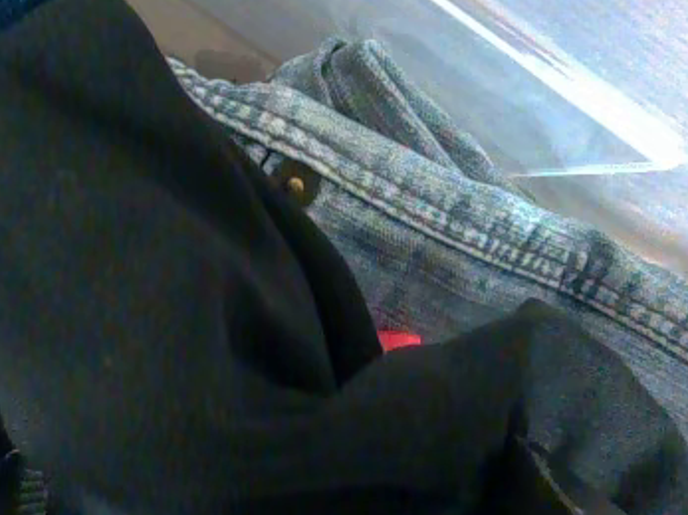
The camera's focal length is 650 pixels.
[request] Where along the depth axis is the surface at (x=449, y=395), counting from the camera (mm)? Answer in a sentence.
[reply] The scene depth at the surface at (x=449, y=395) is 96 millimetres.
[request] Let me know the depth of the surface at (x=633, y=311). (in mm) Answer in a sentence.
[reply] The range from the camera to the surface at (x=633, y=311) is 157 millimetres.
[request] At what distance from the camera does the surface at (x=308, y=434) appear (mm)? Answer in a sentence.
[reply] The distance between the lens and the surface at (x=308, y=434) is 88 millimetres.
[request] Could you estimate how far the surface at (x=46, y=452) is from the camera (mm)? Answer in a sentence.
[reply] The surface at (x=46, y=452) has a depth from the camera of 80 millimetres.
[request] What depth would a depth sensor at the camera report for the surface at (x=115, y=185) (mm)? Answer in a sentence.
[reply] Looking through the camera, the surface at (x=115, y=185) is about 89 millimetres away.
[request] Is the surface at (x=187, y=149) less than 200 millimetres out from the lens? Yes or no?
[reply] yes
[request] Please report the distance between the lens and the surface at (x=50, y=506). (in mm) Answer in a sentence.
[reply] By my estimate, the surface at (x=50, y=506) is 85 millimetres from the camera.
[request] The surface at (x=50, y=506) from the surface at (x=46, y=452), distance (mm)? Answer in a sentence.
[reply] The actual distance between the surface at (x=50, y=506) and the surface at (x=46, y=452) is close to 10 millimetres.
